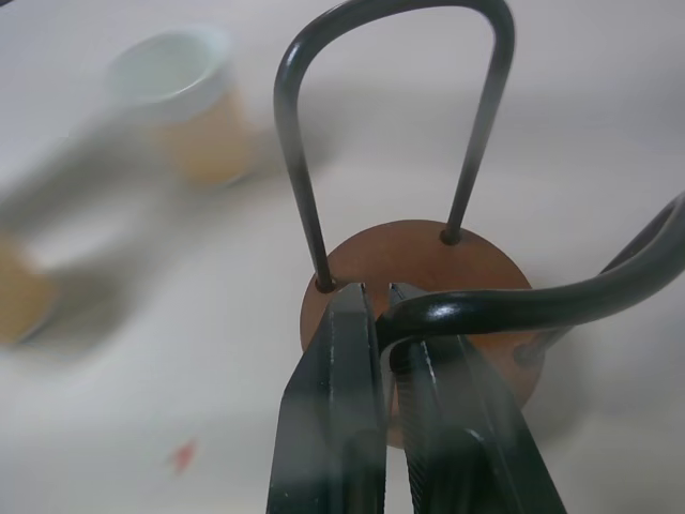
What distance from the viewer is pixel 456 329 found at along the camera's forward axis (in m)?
0.07

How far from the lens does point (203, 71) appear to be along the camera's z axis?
270mm

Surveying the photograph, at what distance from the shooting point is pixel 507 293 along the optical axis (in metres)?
0.07

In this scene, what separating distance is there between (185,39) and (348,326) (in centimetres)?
27.2

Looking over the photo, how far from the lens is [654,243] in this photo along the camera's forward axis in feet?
0.20

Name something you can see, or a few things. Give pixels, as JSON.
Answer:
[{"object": "wire cup holder", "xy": [416, 278]}]

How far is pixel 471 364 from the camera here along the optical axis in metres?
0.07

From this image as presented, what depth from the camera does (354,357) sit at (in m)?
0.07

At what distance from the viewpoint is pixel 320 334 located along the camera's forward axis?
7.3 cm

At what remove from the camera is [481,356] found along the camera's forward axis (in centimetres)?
7.0

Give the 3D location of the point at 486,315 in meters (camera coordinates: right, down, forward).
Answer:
(0.023, 0.009, 0.066)

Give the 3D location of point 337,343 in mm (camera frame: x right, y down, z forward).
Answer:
(0, 14, 69)
